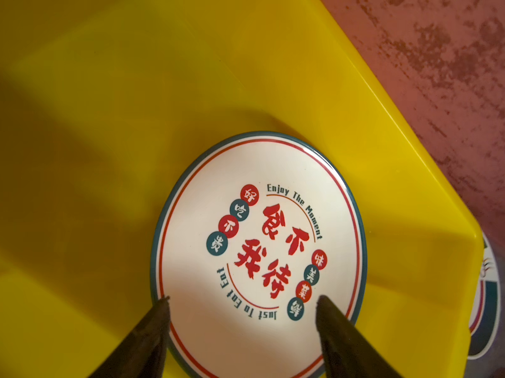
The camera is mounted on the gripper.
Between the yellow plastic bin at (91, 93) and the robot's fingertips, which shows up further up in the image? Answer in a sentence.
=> In the image, the yellow plastic bin at (91, 93) appears further up.
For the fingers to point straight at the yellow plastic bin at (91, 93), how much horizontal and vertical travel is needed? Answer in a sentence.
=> Move 11.4 centimeters left and 7.5 centimeters up.
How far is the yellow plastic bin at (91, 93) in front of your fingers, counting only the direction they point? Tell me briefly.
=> 11.5 centimeters more.
